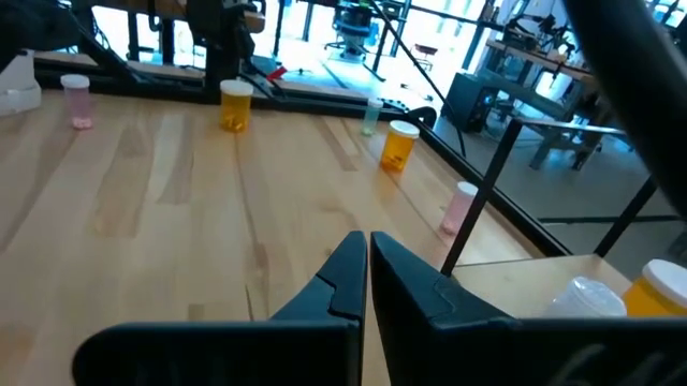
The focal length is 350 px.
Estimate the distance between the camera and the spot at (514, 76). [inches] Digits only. 138.6
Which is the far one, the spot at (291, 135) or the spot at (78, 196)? spot at (291, 135)
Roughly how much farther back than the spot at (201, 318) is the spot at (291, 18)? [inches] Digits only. 146.3
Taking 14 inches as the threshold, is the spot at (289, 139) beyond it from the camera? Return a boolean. True
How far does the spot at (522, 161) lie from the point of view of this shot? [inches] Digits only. 128.1
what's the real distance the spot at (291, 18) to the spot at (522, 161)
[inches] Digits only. 114.6
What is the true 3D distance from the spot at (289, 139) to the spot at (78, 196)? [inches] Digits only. 11.1
